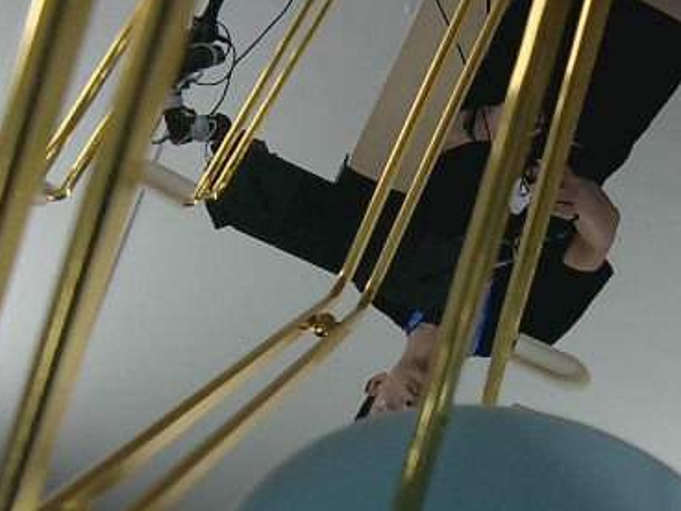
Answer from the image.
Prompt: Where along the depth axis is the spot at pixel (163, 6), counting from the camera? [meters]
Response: It's 0.082 m away.

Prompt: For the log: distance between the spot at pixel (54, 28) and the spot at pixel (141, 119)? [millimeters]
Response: Straight line: 12 mm.

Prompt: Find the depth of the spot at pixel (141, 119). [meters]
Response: Around 0.085 m.

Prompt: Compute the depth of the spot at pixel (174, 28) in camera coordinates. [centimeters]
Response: Maybe 8.4 cm.

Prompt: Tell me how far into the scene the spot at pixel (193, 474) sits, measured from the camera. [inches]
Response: Approximately 6.6 in.

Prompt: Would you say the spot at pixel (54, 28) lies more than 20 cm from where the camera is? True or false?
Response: false

